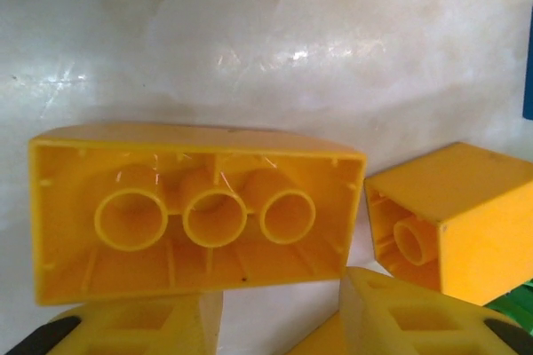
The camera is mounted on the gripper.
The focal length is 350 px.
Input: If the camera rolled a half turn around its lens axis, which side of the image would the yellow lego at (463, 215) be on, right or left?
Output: left
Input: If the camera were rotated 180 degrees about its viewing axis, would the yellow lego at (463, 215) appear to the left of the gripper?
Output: yes
